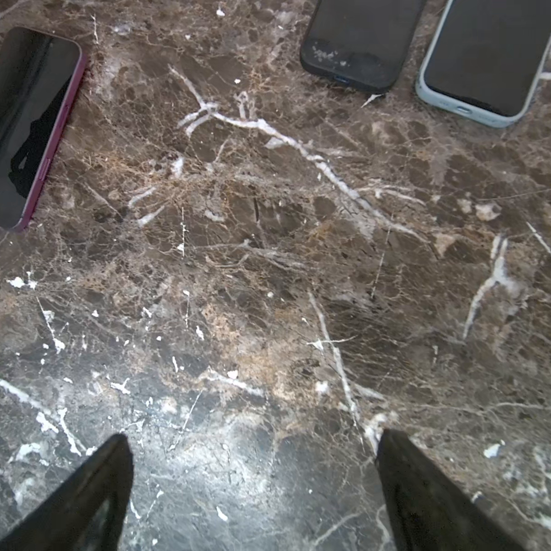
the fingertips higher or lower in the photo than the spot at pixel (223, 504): higher
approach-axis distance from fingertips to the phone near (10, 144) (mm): 195
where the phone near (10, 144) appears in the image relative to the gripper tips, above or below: above
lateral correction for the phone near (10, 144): left
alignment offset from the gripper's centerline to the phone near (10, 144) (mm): left by 188 / up by 64
